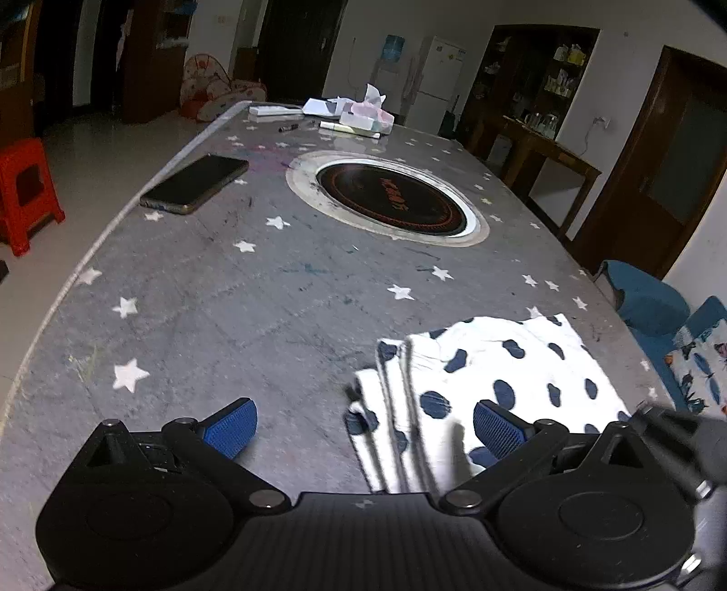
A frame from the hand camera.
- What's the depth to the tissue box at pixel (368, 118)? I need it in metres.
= 0.672
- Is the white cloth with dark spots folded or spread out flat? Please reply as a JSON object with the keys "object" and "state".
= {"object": "white cloth with dark spots", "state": "folded"}
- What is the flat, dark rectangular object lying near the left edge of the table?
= It is a mobile phone.
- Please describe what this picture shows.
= The picture shows a robotic gripper positioned over a polka-dot cloth on a grey, star-patterned table, with a phone, a round black cooking plate and a pack of tissues farther back in a furnished room.
